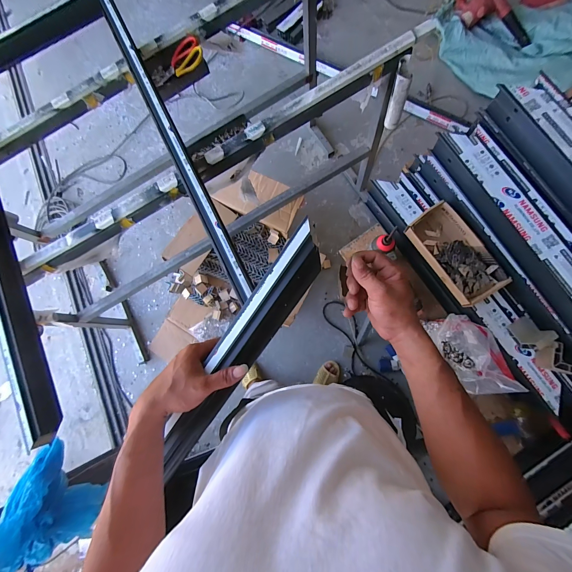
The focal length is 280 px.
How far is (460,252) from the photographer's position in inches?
22.36

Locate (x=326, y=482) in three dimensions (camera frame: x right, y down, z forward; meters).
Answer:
(0.037, 0.178, 0.257)

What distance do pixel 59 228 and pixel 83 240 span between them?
0.640 meters

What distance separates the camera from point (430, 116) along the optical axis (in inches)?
54.79

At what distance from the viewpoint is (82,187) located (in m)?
1.613

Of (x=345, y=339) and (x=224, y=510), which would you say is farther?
(x=345, y=339)

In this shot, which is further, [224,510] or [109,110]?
[109,110]

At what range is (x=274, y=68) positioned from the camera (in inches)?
62.45

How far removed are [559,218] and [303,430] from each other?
1.728ft

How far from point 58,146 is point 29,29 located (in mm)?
904

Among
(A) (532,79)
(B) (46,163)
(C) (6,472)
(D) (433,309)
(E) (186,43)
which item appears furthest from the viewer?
(B) (46,163)

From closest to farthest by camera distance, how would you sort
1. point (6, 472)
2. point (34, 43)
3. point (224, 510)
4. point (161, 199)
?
point (224, 510)
point (161, 199)
point (34, 43)
point (6, 472)

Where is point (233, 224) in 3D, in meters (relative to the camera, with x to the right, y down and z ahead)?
(-0.208, -0.242, 1.120)

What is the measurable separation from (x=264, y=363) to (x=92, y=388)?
90.8 cm

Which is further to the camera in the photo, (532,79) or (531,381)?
(532,79)

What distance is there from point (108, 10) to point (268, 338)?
104.9 cm

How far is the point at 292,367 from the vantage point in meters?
1.306

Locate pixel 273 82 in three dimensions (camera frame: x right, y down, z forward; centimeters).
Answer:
(-6.8, -113.6, 158.5)

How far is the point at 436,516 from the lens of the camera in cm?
22.3

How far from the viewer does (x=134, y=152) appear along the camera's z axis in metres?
1.633

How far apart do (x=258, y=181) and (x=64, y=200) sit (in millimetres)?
1205

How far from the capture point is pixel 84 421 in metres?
1.406

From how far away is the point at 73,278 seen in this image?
1534mm
